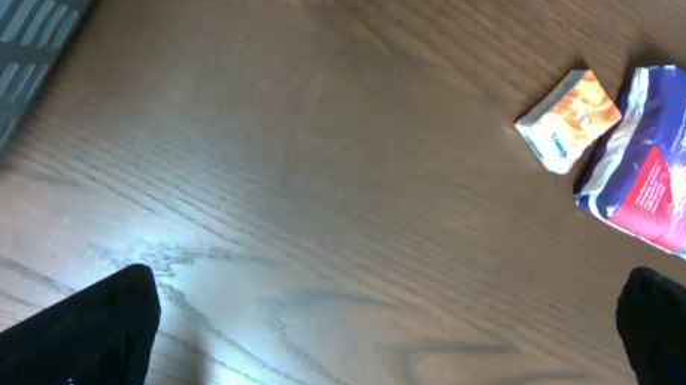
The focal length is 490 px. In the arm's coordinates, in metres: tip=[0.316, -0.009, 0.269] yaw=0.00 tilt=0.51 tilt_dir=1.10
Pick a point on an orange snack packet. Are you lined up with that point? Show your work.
Orange snack packet: pixel (576, 114)
Where the gripper would land: (289, 164)
Offset right in the image: about 0.220 m
Offset up in the image: about 0.041 m
Image right, in the arm's axes = (cos(yaw), sin(yaw)) = (cos(0.00), sin(0.00)) = (1.000, 0.000)
Image up, in the arm's axes = (-sin(yaw), cos(yaw)) = (0.000, 1.000)
Move = offset right * image right + offset up * image up = 0.220 * (1.000, 0.000) + 0.041 * (0.000, 1.000) = (0.220, 0.041) m
Target = tip + move = (0.316, -0.009) + (0.220, 0.041) = (0.536, 0.032) m
Distance to move = sqrt(0.220^2 + 0.041^2) = 0.224 m
Lined up (within 0.02 m)? 0.224 >= 0.02, so no
